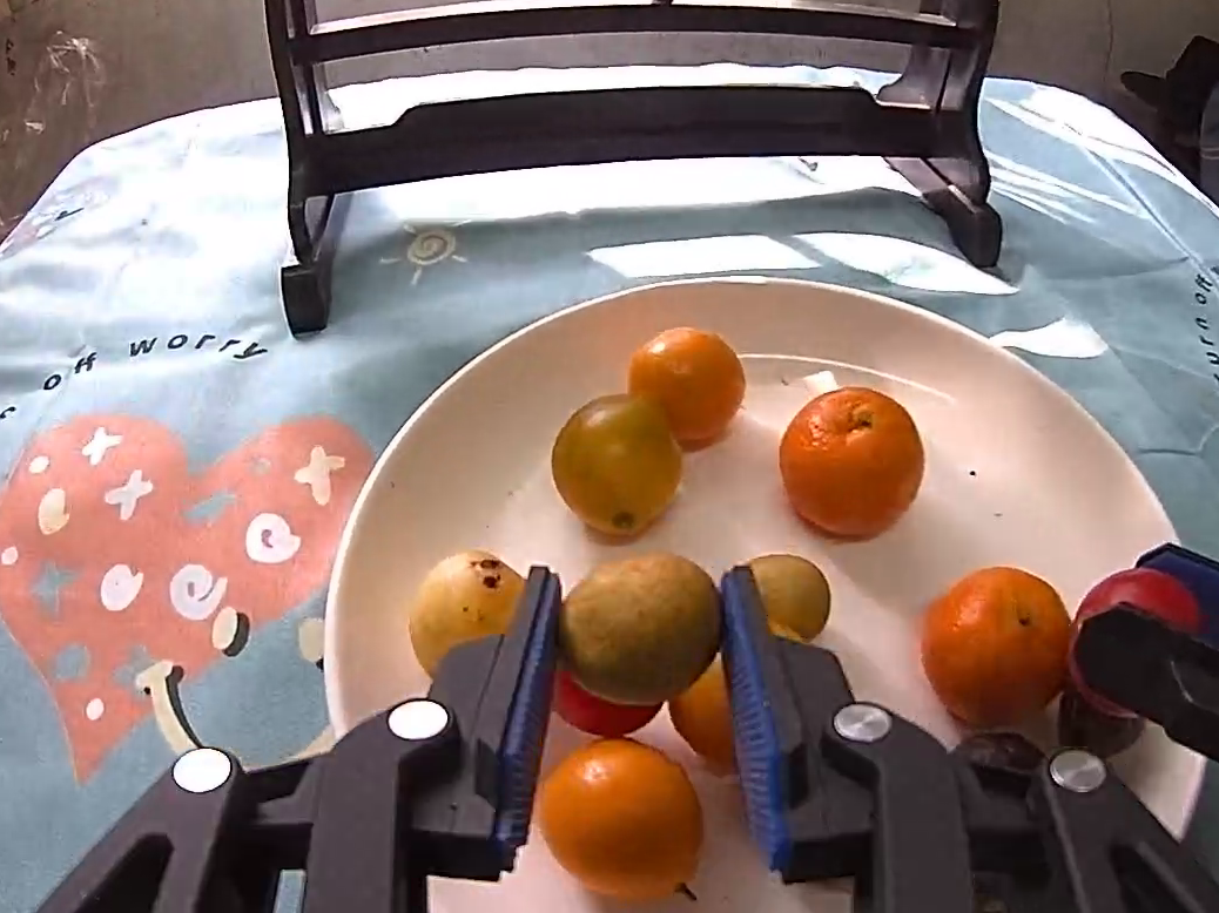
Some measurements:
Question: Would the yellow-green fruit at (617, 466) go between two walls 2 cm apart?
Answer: no

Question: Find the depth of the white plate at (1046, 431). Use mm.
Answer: It's 231 mm away.

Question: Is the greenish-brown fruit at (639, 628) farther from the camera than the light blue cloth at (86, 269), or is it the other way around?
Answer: It would be the light blue cloth.

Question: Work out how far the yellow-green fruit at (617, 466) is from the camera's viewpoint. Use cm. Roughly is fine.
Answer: The yellow-green fruit at (617, 466) sits about 20 cm away.

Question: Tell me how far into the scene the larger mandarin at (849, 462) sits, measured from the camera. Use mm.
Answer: The camera is 203 mm from the larger mandarin at (849, 462).

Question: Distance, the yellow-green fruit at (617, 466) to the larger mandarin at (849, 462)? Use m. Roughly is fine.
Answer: Estimated: 0.07 m.

